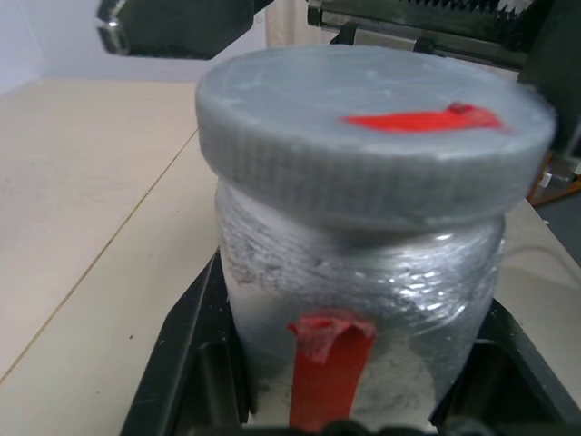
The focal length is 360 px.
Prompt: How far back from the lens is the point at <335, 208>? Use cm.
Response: 5.2 cm.

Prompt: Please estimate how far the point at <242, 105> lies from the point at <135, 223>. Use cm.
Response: 29.5 cm.

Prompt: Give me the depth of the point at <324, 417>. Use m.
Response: 0.060 m.

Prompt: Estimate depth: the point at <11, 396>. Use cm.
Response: 19.8 cm.

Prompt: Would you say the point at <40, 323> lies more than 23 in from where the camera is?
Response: No.

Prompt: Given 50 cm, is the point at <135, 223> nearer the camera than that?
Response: Yes.

